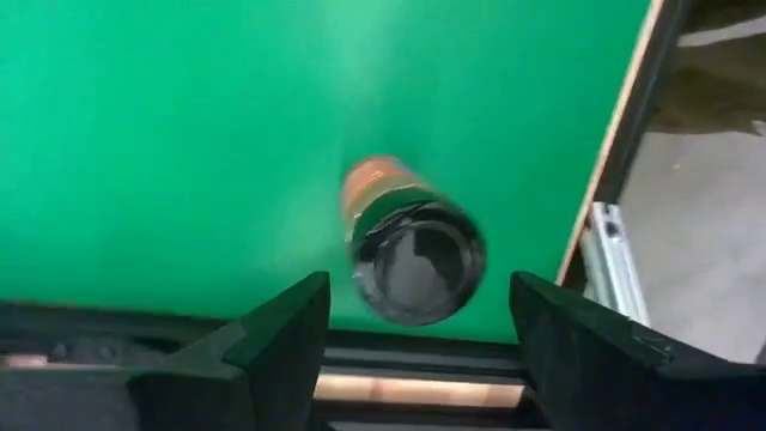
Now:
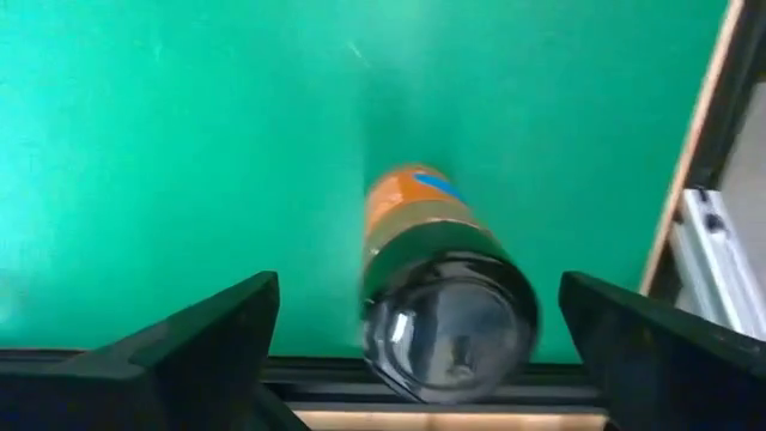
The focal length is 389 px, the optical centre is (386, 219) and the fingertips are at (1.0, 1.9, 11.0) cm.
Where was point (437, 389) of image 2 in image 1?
[401, 310]
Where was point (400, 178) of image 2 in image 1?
[376, 163]
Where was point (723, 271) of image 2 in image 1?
[616, 267]
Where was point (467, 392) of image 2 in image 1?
[423, 315]
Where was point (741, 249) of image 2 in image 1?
[630, 251]
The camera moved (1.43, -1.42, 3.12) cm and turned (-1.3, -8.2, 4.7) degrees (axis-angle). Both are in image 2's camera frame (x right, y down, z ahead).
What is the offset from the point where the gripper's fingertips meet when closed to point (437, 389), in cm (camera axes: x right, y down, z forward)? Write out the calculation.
In image 1: (401, 310)
Lens distortion: small
With the camera's turn undone = (401, 310) rotated by (1.3, 8.2, -4.7) degrees = (464, 298)
Shift in y = 298 - 389 = -91 px
Pixels from centre = 298 - 219 = 79 px
Depth = (focal length * move down - pixels from centre * move ahead) / shift = (389 * (-1.42) - 79 * 3.12) / (-91) = (-552.38 - 246.48) / (-91) = -798.86 / (-91) = 8.8 cm
Right of the camera = (x - centre x) * depth / focal length = (437 - 386) * 8.8 / 389 = 1.2 cm
Down from the camera = (y - centre y) * depth / focal length = (389 - 219) * 8.8 / 389 = 3.8 cm
Offset = (right, down, depth) - fingertips = (1.2, 3.8, 8.8) - (1.0, 1.9, 11.0) = (0.2, 1.9, -2.2) cm
Would closing now pinch that exact spot? maybe
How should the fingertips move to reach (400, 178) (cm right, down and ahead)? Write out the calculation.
In image 1: (376, 163)
Lens distortion: small
With the camera's turn undone = (376, 163) rotated by (1.3, 8.2, -4.7) degrees = (427, 152)
Shift in x = 427 - 400 = 27 px
Pixels from centre = 427 - 386 = 41 px
Depth = (focal length * move right - pixels from centre * move ahead) / shift = (389 * 1.43 - 41 * 3.12) / 27 = (556.27 - 127.92) / 27 = 428.35 / 27 = 15.9 cm
Right of the camera = (x - centre x) * depth / focal length = (400 - 386) * 15.9 / 389 = 0.6 cm
Down from the camera = (y - centre y) * depth / focal length = (178 - 219) * 15.9 / 389 = -1.7 cm
Offset = (right, down, depth) - fingertips = (0.6, -1.7, 15.9) - (1.0, 1.9, 11.0) = (-0.4, -3.6, 4.9) cm
Would closing now pinch that exact spot? no
